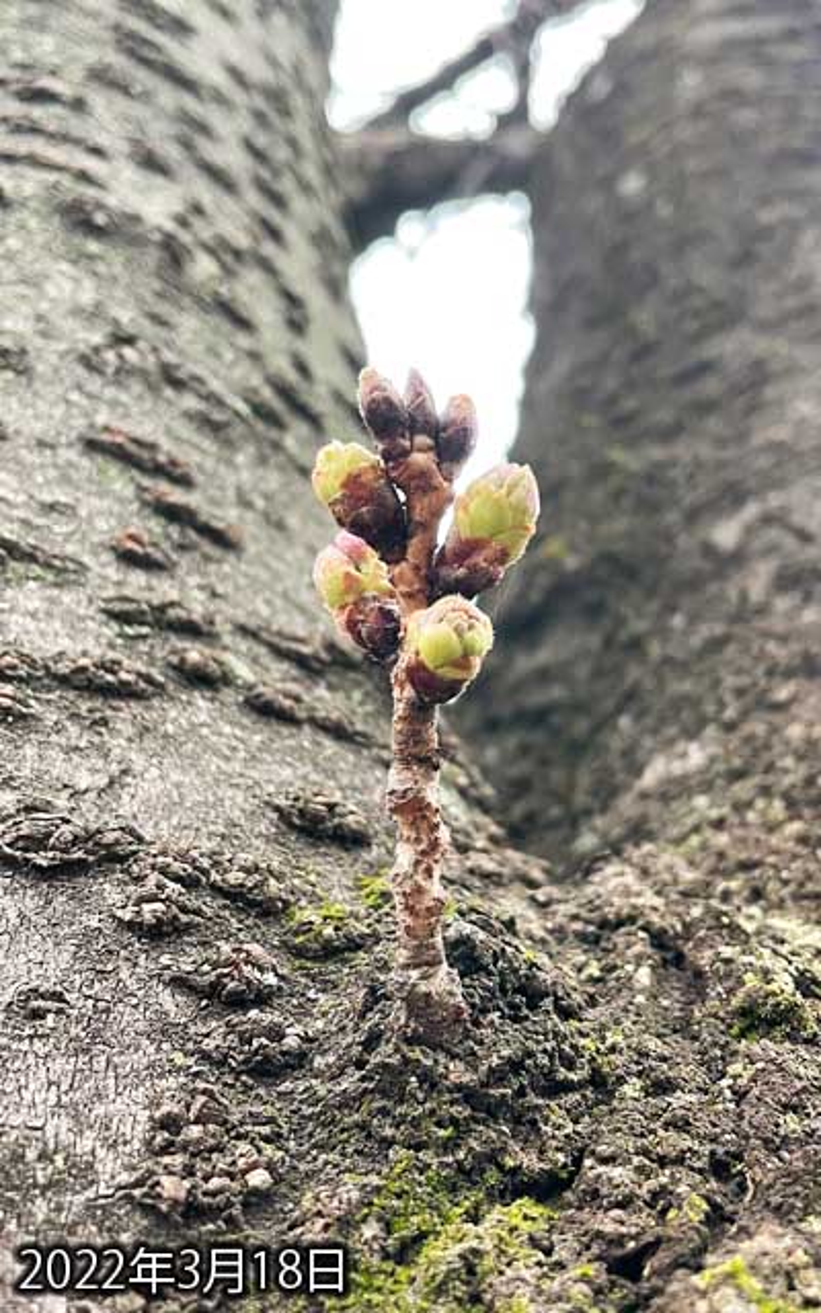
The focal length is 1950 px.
how long is the thing, the bud cluster @ <395, 522>
(Unit: cm)
=> 2.2 centimetres
what is distance of the bud cluster @ <395, 522> to the camera
(Unit: cm)
=> 13.3 centimetres
Hey, how wide's the brown stem @ <421, 776> (cm)?
=> 0.3 centimetres
Determine whether the bud cluster @ <395, 522> is narrower than 3 centimetres. Write 1 for yes and 0 for no.
=> 1
What's the camera depth reading for the brown stem @ <421, 776> (cm)?
=> 13.0 centimetres
How long is it, the brown stem @ <421, 776> (cm)?
=> 4.0 centimetres
